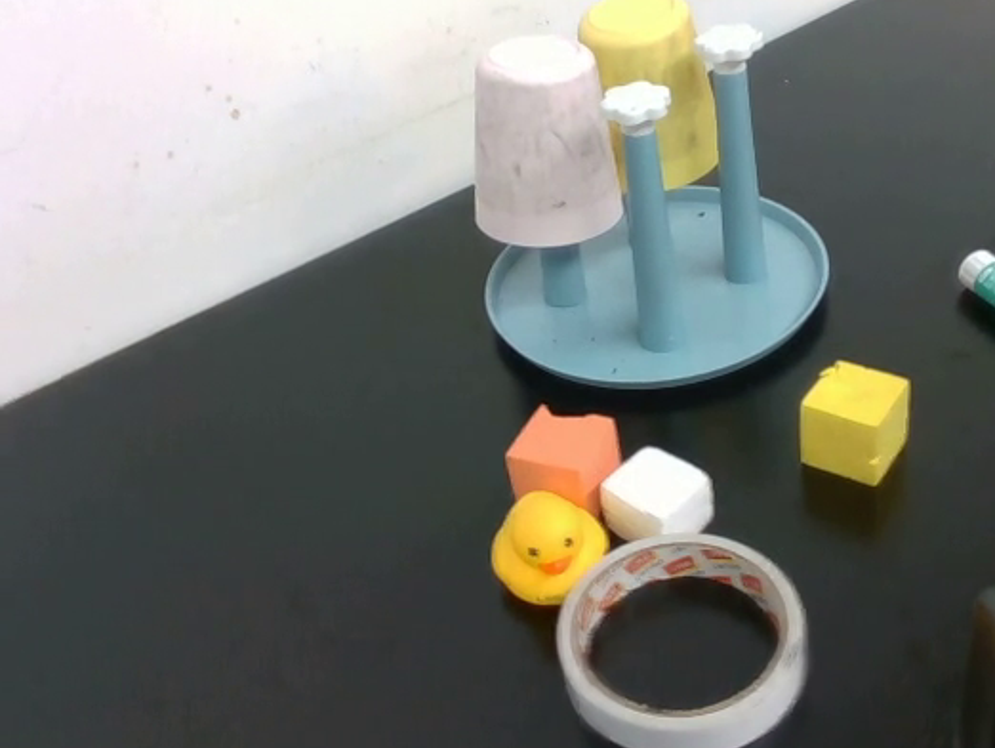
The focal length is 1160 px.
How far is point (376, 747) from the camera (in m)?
0.431
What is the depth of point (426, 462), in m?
0.561
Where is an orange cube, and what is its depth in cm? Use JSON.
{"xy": [565, 455], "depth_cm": 49.9}
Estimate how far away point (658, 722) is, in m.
0.409
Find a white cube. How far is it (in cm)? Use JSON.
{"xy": [654, 497], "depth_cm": 48.3}
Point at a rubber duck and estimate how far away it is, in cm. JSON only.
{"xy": [548, 540], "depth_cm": 46.7}
